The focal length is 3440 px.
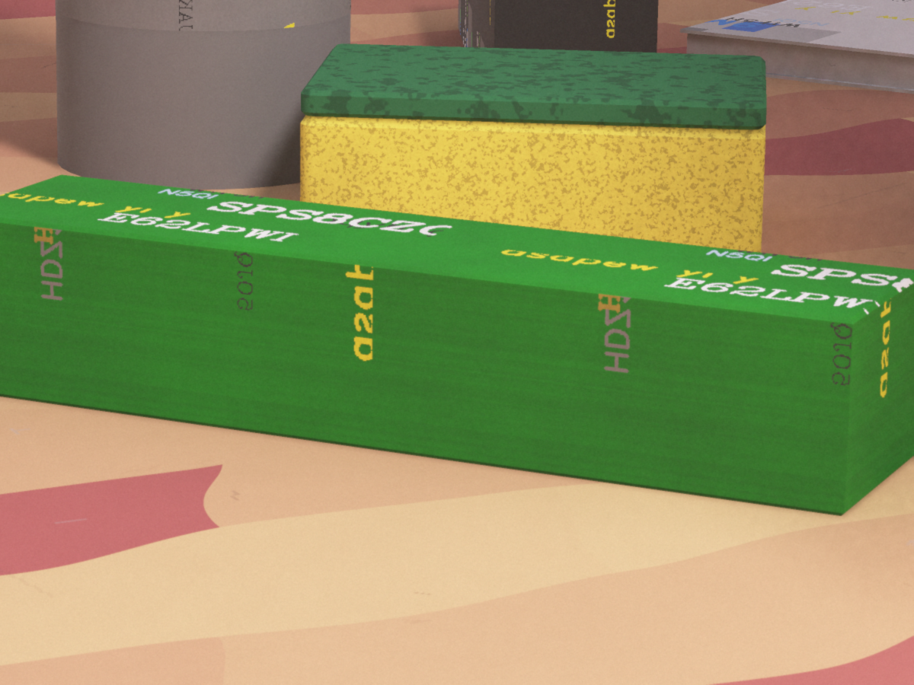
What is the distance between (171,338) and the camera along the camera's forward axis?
64.7 cm

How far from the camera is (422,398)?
24.69 inches

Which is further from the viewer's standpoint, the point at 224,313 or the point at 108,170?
the point at 108,170

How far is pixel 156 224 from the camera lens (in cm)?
65.4

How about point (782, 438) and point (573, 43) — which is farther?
point (573, 43)

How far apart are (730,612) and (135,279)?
0.506ft

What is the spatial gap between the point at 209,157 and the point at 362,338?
0.238 metres

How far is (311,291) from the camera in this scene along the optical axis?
63.2 cm

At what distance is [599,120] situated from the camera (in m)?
0.781

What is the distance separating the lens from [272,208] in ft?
2.196

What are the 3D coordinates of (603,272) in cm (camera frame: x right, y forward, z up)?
(2.6, 62.1, 1.3)

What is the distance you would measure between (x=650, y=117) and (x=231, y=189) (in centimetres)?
13.1

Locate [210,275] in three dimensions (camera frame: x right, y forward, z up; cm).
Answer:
(-4.6, 64.0, 1.3)

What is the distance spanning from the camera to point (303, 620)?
0.540 m

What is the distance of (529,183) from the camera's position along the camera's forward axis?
78.5 centimetres

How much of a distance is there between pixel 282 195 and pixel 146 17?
55mm

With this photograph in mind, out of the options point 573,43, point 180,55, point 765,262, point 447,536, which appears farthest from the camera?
point 573,43

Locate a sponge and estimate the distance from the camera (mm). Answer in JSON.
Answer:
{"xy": [543, 139], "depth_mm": 783}
